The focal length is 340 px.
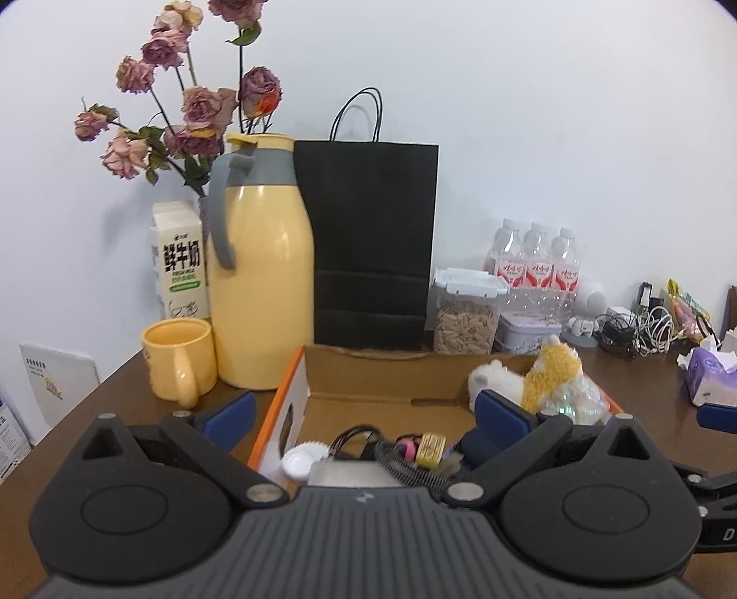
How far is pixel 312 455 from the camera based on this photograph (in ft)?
0.90

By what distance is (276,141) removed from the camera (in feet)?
1.19

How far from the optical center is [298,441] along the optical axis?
334mm

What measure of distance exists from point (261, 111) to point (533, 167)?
0.51m

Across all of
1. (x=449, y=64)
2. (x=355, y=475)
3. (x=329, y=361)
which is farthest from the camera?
(x=449, y=64)

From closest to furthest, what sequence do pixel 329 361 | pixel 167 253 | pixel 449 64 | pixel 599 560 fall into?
pixel 599 560 < pixel 329 361 < pixel 167 253 < pixel 449 64

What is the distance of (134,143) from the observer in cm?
36.1

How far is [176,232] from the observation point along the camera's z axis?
1.451 ft

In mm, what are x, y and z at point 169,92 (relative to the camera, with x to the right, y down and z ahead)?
(-407, -444, 522)

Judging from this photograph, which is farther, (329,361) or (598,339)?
(598,339)

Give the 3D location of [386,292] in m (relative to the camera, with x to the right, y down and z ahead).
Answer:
(0.032, -0.023, 0.531)

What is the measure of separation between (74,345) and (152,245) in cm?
56.8

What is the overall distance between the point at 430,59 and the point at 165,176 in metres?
0.57

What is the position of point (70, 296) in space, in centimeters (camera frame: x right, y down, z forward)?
(-77.7, -2.8, 65.6)

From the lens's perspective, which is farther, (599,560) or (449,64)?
(449,64)

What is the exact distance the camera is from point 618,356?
1.836 ft

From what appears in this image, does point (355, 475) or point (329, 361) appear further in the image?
point (329, 361)

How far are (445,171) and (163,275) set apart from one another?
19.92 inches

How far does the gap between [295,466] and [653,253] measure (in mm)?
879

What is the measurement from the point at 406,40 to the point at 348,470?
26.96 inches

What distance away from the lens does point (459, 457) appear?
28.5cm

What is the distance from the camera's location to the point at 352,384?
0.41 meters

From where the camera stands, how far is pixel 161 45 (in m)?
0.28
